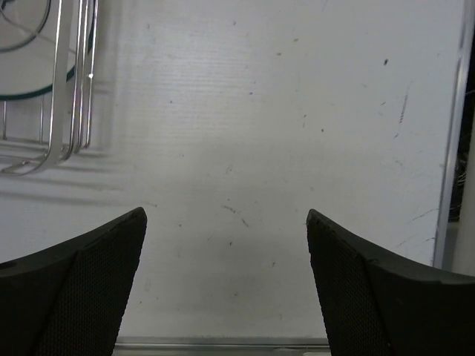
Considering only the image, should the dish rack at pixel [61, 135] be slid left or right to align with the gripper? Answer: right
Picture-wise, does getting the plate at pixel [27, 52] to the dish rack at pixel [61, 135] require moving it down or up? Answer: down
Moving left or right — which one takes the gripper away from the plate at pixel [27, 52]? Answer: right
